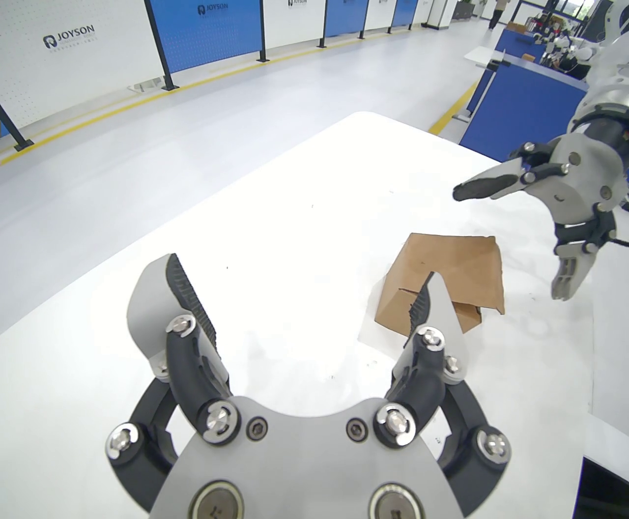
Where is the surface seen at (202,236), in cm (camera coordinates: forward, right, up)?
(34.6, -15.2, 4.2)

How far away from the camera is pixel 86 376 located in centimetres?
22.8

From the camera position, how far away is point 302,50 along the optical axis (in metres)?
3.418

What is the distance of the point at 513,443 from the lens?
0.218m

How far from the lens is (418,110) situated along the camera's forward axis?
7.771 feet

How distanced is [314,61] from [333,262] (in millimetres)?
3982

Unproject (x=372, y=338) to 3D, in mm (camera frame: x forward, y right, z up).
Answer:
(275, 78, -86)

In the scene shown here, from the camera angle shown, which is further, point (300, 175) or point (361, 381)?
point (300, 175)

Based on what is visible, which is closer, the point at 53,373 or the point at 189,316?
the point at 189,316

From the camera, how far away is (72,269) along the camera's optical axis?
1.043 m

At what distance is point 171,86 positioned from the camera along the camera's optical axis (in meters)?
2.334

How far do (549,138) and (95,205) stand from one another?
2147 mm

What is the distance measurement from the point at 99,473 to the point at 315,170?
50.5 cm

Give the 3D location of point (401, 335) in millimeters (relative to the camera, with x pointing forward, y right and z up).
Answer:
(278, 114, -84)

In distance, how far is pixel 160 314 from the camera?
79mm

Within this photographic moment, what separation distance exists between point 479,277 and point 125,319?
1.233 feet

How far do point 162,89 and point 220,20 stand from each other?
97.7cm

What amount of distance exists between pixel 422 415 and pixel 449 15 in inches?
300.23

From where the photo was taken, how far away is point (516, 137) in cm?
82.3

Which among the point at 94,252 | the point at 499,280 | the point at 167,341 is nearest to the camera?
the point at 167,341

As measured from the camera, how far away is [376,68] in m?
3.132

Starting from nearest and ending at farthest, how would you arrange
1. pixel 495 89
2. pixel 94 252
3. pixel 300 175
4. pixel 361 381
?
1. pixel 361 381
2. pixel 300 175
3. pixel 495 89
4. pixel 94 252

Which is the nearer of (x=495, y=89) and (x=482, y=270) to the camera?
(x=482, y=270)
